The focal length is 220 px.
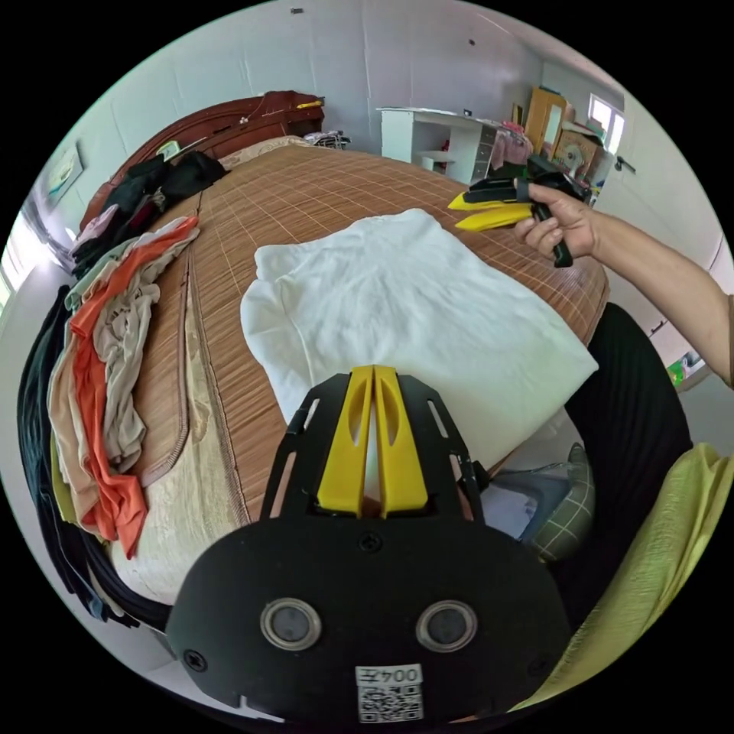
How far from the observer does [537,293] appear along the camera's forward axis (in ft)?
0.878

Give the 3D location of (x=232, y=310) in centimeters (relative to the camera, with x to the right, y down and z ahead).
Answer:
(-23.1, -10.8, 31.3)

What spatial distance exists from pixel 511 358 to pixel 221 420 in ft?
1.112

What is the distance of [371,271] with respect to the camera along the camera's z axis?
298 millimetres

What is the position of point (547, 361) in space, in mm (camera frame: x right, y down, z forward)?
(195, -14, 189)

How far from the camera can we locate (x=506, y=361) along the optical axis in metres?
0.195

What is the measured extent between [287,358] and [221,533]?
0.630 ft

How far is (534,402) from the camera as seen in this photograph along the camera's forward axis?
16.9 centimetres

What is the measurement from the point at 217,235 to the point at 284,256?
37.1 centimetres

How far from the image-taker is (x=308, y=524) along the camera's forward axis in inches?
1.92

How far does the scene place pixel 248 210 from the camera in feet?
1.664

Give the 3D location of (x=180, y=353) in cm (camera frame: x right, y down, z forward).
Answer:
(-32.0, -3.5, 28.0)

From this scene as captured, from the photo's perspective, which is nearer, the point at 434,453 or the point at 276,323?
the point at 434,453

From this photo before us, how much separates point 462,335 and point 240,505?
28.8 cm

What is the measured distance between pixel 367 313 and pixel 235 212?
0.693 m

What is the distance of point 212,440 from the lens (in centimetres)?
21.0

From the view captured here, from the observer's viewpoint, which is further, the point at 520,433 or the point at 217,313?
the point at 217,313

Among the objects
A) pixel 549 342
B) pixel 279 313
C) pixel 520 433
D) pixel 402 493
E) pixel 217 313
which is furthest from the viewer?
pixel 217 313

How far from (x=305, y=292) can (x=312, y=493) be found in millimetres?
280

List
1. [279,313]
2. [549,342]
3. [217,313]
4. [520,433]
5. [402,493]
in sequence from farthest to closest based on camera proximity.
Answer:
[217,313], [279,313], [549,342], [520,433], [402,493]

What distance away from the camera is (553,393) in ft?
0.562

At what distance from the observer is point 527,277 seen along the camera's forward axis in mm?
298

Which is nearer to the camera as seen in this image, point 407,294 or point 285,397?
point 285,397
